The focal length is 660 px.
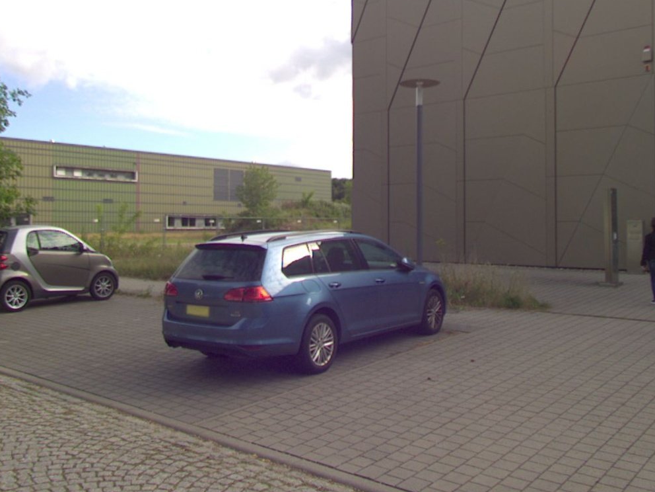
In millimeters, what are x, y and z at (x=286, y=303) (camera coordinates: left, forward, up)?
(418, 6622, -561)

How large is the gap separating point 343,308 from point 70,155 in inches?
2808

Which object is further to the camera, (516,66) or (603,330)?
(516,66)

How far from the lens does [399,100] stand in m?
21.4

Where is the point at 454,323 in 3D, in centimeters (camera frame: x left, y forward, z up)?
(-188, 999, -111)

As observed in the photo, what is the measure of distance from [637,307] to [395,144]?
1138 centimetres

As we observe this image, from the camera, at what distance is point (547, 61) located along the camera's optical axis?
18.5 metres

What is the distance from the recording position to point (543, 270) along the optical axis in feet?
59.7

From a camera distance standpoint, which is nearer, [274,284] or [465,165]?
[274,284]

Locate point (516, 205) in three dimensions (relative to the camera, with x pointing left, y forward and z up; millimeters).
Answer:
(-5389, 19092, 1149)

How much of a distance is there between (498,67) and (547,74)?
1.52 m

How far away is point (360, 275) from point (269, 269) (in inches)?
56.8

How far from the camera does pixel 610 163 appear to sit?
17500 mm

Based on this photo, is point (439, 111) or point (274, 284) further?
point (439, 111)

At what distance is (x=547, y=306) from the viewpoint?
451 inches

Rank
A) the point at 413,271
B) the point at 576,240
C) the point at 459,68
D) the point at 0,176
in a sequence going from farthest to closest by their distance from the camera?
the point at 459,68
the point at 576,240
the point at 0,176
the point at 413,271

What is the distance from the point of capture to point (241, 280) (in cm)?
670

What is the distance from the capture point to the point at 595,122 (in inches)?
697

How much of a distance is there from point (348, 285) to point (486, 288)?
214 inches

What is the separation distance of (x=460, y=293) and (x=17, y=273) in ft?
26.7

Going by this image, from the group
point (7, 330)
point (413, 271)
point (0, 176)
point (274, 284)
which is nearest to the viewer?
point (274, 284)

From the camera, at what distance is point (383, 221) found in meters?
22.0

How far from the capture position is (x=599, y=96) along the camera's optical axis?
57.7ft
